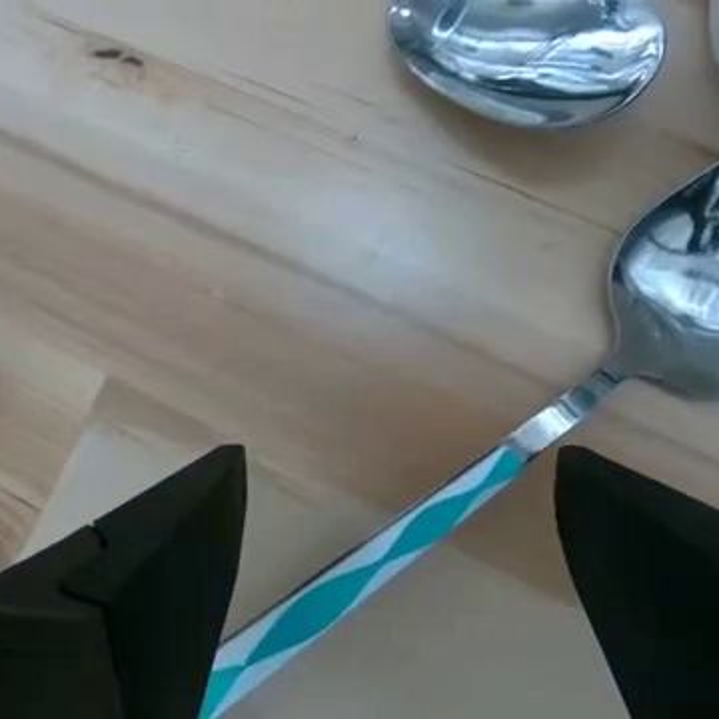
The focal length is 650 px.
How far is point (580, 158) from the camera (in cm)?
12.0
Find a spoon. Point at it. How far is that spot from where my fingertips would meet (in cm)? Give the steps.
Where the fingertips would meet: at (410, 470), depth ≈ 10.9 cm
Spoon: at (542, 62), depth ≈ 11.2 cm
Forward = object depth − fingertip depth = 11.2 − 10.9 = 0.3 cm
Right of the fingertips ≈ 2.3 cm
Down from the fingertips ≈ -7.0 cm
Distance = √(forward² + right² + down²) = √(0.3² + 2.3² + (-7.0)²) = 7.4 cm
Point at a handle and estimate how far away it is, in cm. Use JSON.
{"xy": [288, 628], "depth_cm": 11.1}
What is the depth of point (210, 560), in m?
0.085
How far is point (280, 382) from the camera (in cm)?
12.3
